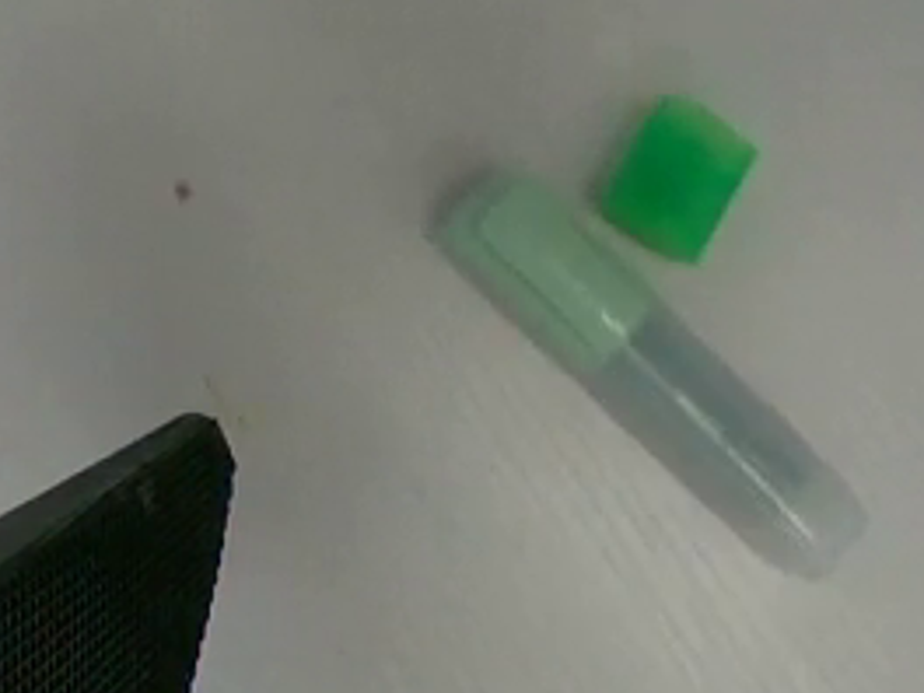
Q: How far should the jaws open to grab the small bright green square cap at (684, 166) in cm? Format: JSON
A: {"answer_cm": 2.6}
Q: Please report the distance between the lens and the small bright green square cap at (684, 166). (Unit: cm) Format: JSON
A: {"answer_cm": 30.9}
